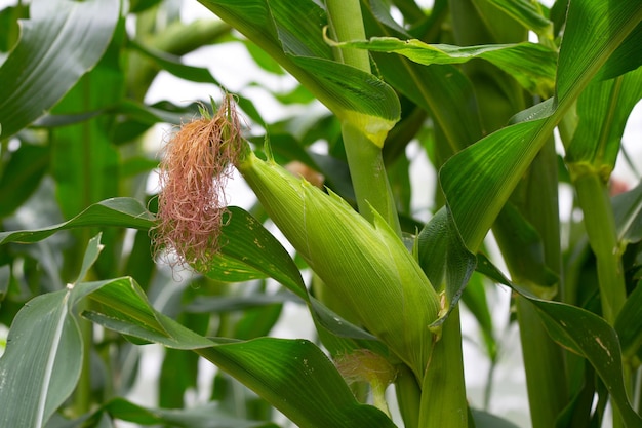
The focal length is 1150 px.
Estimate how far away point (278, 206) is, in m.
0.822
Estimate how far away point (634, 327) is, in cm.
95.8
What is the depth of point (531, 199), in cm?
104.7
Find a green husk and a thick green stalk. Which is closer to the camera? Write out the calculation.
Green husk: at (351, 258), depth ~ 81.1 cm
Thick green stalk: at (601, 239), depth ~ 101.4 cm
Comparison: 81.1 < 101.4
Closer: green husk
